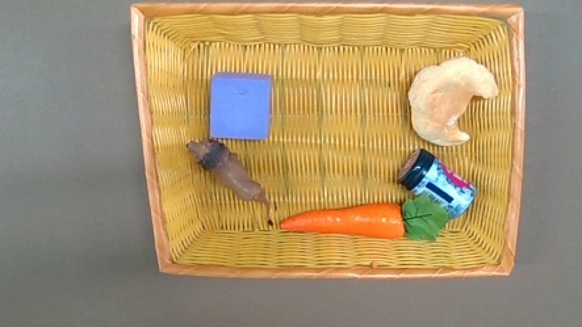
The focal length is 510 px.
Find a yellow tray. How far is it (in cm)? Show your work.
Location: (343, 61)
Edges: (143, 140), (523, 140)
Span in the image = 523 - 143 = 380 px
Physical span ≈ 39.4 cm
Depth = focal length · physical span / span in the image = 510 · 39.4 / 380 = 52.9 cm
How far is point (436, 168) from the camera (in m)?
0.553
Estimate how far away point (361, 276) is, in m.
0.558
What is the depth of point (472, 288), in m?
0.623
